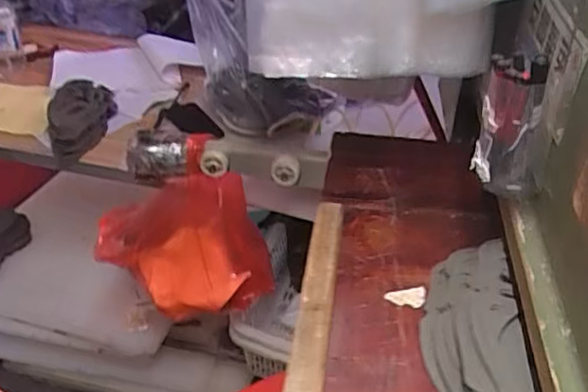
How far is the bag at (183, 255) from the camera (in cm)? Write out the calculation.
Endpoints: (94, 256), (246, 201)
Actual size ≈ 29.1 cm
Size in pixels = √((246 - 94)² + (256 - 201)²) = 162 px
Focal length ≈ 600 px
Distance from the camera = focal length · actual size / size in pixels = 600 · 29.1 / 162 = 107.8 cm
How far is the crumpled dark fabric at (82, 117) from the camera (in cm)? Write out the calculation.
Endpoints: (76, 79), (76, 162)
Actual size ≈ 16.5 cm
Size in pixels = 162 - 79 = 83 px
Distance from the camera = focal length · actual size / size in pixels = 600 · 16.5 / 83 = 119.3 cm
